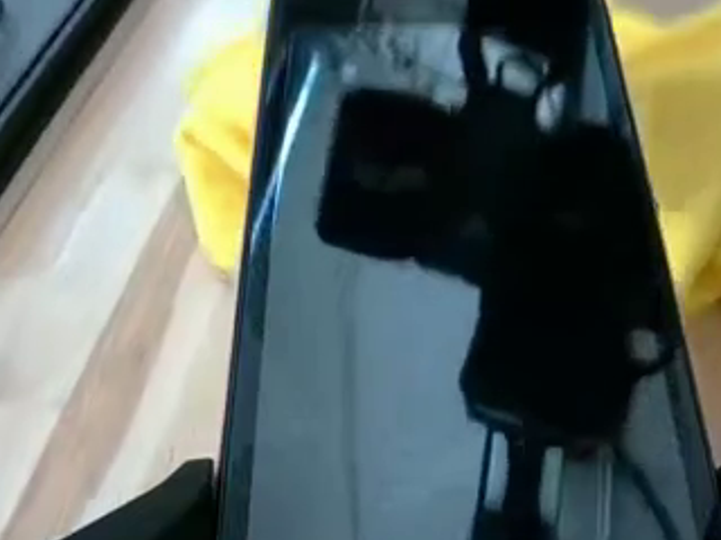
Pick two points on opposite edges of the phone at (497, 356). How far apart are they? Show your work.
True size ≈ 6.8 cm
Opposite edges: (230, 356), (688, 356)
Size in pixels = 688 - 230 = 458 px
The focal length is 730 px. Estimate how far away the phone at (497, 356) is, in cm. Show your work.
Distance = focal length · true size / size in pixels = 730 · 6.8 / 458 = 10.8 cm
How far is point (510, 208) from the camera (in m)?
0.121
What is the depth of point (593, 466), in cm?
10.0
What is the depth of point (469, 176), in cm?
12.5
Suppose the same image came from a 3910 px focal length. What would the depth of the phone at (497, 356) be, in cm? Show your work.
Distance = focal length · true size / size in pixels = 3910 · 6.8 / 458 = 58.1 cm
